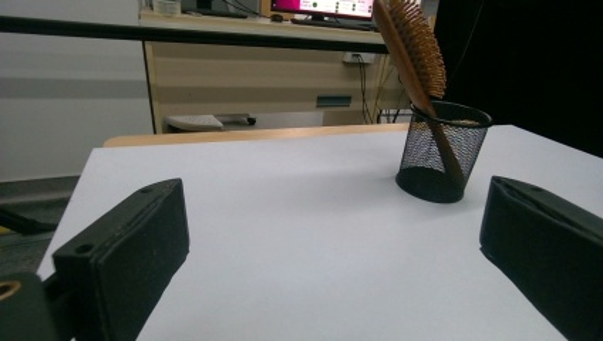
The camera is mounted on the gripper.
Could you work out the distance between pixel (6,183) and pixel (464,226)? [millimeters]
1657 millimeters
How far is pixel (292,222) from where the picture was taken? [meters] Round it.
0.30 meters
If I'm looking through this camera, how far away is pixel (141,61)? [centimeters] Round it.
123 centimeters
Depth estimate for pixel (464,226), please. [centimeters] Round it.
32 centimeters
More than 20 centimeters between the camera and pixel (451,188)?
yes
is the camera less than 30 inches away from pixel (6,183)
no
